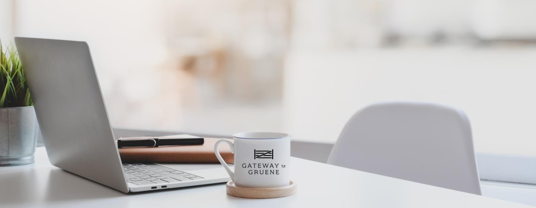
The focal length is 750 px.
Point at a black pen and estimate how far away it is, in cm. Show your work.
Location: (158, 141)
Endpoints: (117, 142), (204, 140)
Apparent span = sqrt((204 - 117)^2 + (142 - 140)^2) = 87 px
True span: about 14.4 cm
Depth = focal length * true span / apparent span = 750 * 14.4 / 87 = 124.1 cm
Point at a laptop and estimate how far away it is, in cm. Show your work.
Location: (90, 122)
Endpoints: (15, 42), (172, 187)
Apparent span = sqrt((172 - 15)^2 + (187 - 42)^2) = 214 px
True span: about 30.4 cm
Depth = focal length * true span / apparent span = 750 * 30.4 / 214 = 106.5 cm
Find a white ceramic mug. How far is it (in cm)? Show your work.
Location: (259, 159)
Endpoints: (214, 152), (289, 163)
Apparent span = sqrt((289 - 214)^2 + (163 - 152)^2) = 76 px
True span: about 9.9 cm
Depth = focal length * true span / apparent span = 750 * 9.9 / 76 = 97.7 cm
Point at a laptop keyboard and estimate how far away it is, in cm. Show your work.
Location: (154, 174)
Endpoints: (123, 171), (202, 177)
Apparent span = sqrt((202 - 123)^2 + (177 - 171)^2) = 79 px
True span: about 11.7 cm
Depth = focal length * true span / apparent span = 750 * 11.7 / 79 = 111.1 cm
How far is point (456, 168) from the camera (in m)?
1.341
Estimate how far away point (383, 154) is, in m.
1.444
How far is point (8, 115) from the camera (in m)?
1.227
